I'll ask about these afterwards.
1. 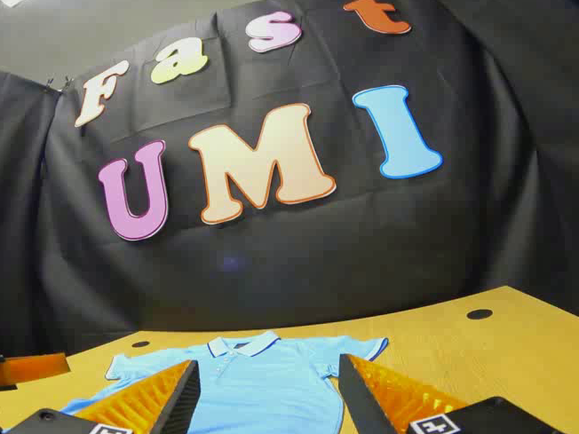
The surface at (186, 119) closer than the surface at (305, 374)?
no
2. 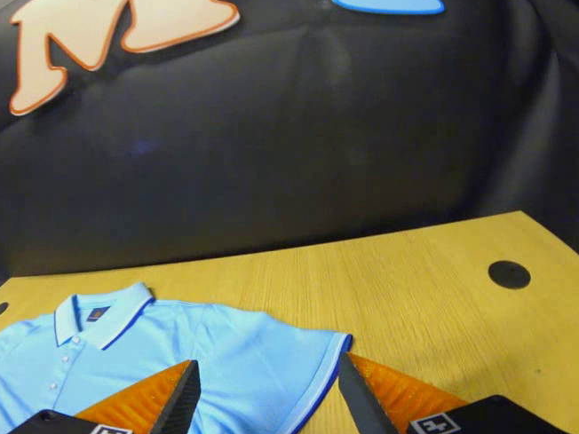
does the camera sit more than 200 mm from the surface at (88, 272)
yes
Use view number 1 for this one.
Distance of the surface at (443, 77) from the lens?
Its depth is about 685 mm.
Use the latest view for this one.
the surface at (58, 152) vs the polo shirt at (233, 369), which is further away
The surface at (58, 152).
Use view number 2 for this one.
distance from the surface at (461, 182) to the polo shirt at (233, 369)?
Best guess: 428 mm.
